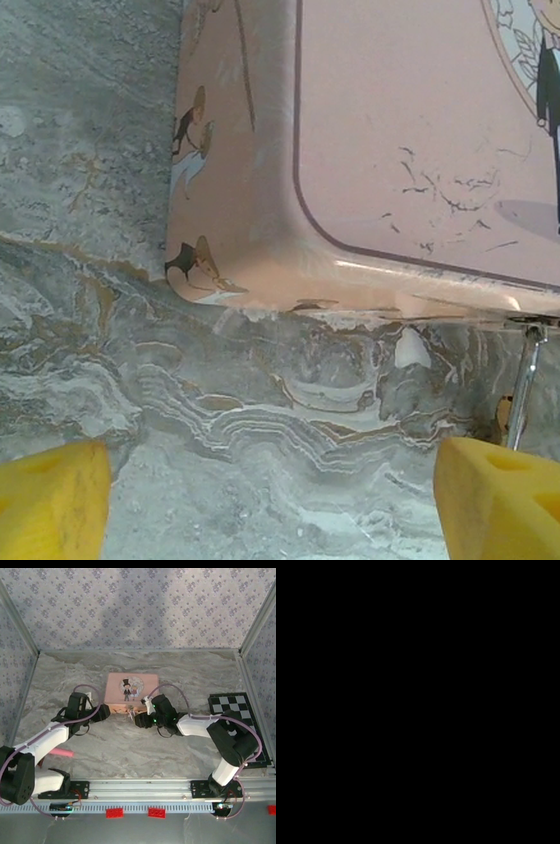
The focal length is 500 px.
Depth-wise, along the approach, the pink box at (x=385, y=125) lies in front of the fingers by 4.9 centimeters.
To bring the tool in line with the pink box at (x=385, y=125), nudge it right.
